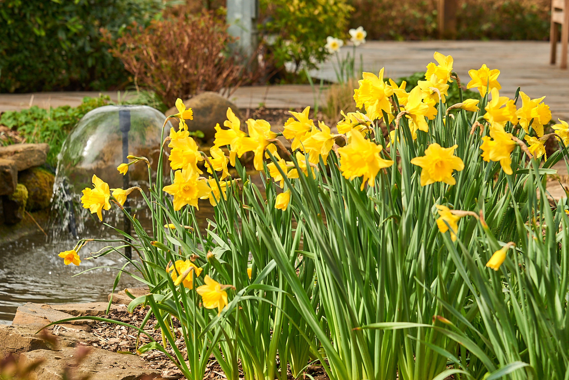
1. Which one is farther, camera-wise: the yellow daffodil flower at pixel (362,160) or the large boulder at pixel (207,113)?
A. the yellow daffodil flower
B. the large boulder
B
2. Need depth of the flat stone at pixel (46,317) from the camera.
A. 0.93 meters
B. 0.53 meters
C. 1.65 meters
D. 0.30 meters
C
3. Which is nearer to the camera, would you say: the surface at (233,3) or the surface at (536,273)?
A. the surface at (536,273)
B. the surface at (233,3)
A
